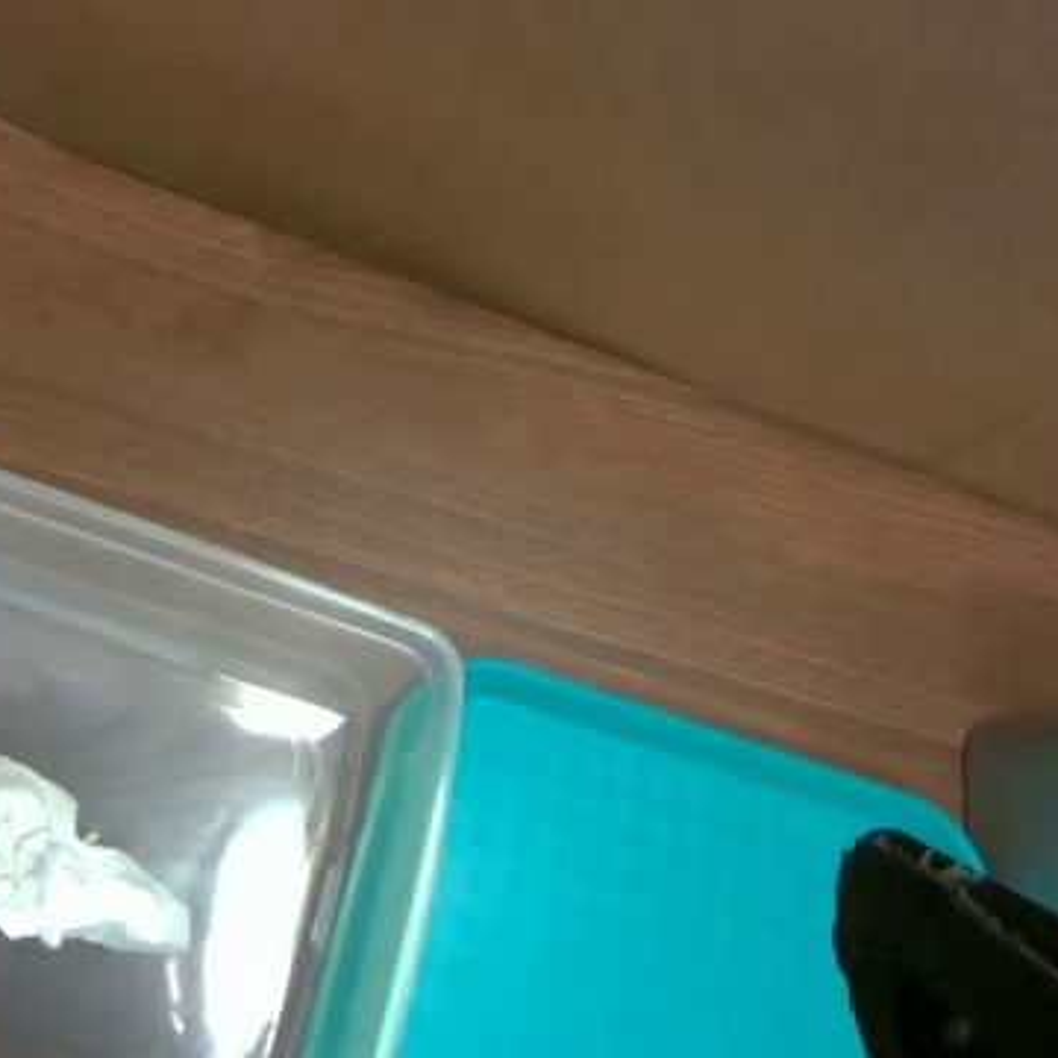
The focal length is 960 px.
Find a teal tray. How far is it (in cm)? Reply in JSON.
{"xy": [650, 839], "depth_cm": 42.6}
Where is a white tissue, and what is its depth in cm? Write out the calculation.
Pixel: (54, 886)
Edges: (16, 763), (41, 941)
Apparent size = √((41 − 16)² + (941 − 763)²) = 180 px
Actual size ≈ 5.9 cm
Distance = focal length × actual size / apparent size = 960 × 5.9 / 180 = 31.5 cm
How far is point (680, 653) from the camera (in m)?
0.470
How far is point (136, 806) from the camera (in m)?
0.372
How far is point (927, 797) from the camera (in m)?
0.478
